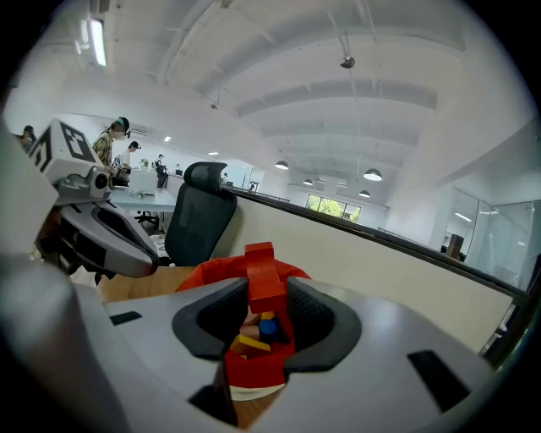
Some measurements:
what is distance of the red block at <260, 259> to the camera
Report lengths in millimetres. 127 millimetres
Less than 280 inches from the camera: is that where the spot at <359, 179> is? yes
